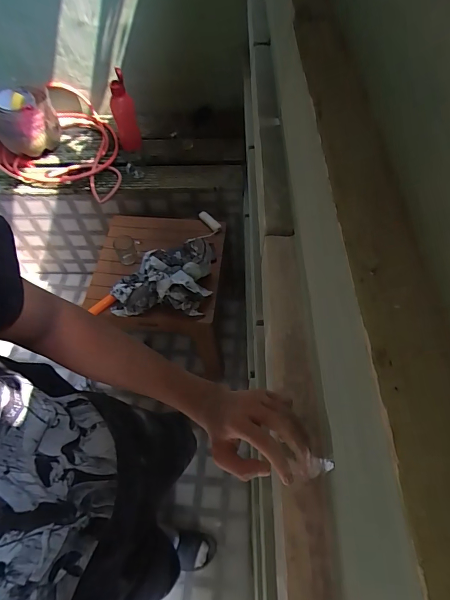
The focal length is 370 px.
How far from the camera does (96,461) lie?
450mm

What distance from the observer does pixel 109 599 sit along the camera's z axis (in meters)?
0.454

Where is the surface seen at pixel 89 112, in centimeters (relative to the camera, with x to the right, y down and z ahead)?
(-54.1, -74.9, 148.9)

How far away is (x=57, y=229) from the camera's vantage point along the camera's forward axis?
1546 mm

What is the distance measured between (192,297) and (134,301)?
180 mm

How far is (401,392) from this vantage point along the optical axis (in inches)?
5.92

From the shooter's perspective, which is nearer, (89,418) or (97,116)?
(89,418)

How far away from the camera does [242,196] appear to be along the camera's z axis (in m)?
1.417

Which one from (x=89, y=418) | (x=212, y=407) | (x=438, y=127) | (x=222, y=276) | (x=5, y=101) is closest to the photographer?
(x=438, y=127)

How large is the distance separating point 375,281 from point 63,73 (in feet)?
5.184

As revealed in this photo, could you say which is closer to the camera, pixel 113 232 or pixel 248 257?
pixel 248 257

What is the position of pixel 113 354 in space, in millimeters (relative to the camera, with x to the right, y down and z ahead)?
(-138, 67, 460)

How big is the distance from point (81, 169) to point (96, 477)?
1238mm

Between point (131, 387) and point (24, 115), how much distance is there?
1.267 m

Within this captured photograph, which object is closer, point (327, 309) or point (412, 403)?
point (412, 403)

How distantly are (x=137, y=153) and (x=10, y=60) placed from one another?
0.519m

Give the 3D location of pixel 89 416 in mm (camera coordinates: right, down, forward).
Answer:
(-179, 153, 493)

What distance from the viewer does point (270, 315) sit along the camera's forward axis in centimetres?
52.3

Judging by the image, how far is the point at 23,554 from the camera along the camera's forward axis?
1.070ft

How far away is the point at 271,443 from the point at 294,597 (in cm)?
13.1

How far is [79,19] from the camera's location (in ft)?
4.024

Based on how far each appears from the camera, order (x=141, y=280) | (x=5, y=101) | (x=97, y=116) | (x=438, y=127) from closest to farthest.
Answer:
(x=438, y=127) < (x=141, y=280) < (x=5, y=101) < (x=97, y=116)

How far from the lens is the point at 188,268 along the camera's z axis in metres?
1.209
